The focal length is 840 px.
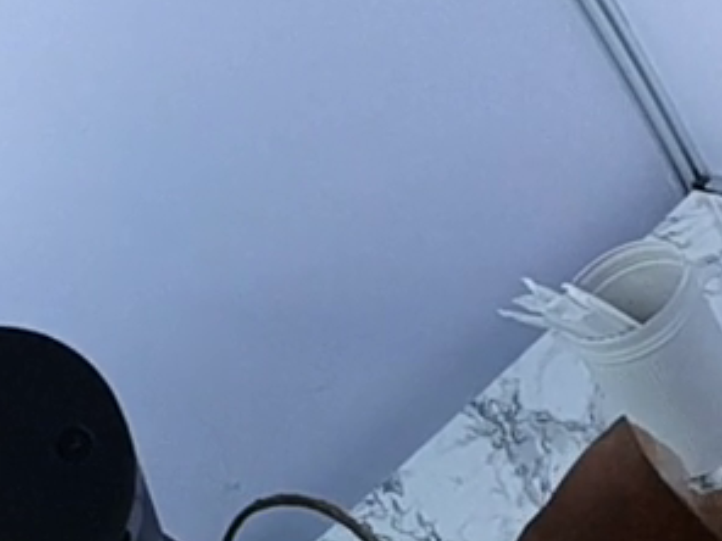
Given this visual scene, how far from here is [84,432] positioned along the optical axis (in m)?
0.139

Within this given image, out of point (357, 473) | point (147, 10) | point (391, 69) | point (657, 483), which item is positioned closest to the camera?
point (657, 483)

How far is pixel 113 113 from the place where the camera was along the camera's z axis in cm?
74.0

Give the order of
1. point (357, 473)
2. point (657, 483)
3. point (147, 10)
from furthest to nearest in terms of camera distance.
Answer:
point (357, 473), point (147, 10), point (657, 483)

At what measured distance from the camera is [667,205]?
0.966 metres

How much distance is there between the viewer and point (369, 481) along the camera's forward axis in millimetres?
893

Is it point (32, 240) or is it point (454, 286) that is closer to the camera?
point (32, 240)

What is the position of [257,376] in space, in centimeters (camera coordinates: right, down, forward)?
(-10.3, 10.5, 83.0)

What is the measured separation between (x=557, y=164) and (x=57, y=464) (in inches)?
32.60

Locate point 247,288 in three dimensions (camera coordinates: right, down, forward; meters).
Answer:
(-0.110, 0.017, 0.812)

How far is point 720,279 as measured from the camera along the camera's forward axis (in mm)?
765

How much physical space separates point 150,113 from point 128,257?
136 mm

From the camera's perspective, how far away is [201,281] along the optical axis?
2.607 feet

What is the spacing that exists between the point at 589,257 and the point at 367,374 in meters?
0.291

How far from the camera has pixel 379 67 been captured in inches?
32.20

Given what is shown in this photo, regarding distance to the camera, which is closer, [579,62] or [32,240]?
[32,240]

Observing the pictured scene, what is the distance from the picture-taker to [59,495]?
0.432 ft

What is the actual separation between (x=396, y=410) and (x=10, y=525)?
77.3 cm

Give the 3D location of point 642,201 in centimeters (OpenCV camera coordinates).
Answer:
(33.0, -8.6, 95.3)

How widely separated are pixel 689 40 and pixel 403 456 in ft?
1.762

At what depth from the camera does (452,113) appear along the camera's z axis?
2.796 ft

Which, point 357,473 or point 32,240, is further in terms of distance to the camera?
point 357,473

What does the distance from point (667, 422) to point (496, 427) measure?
0.244 m
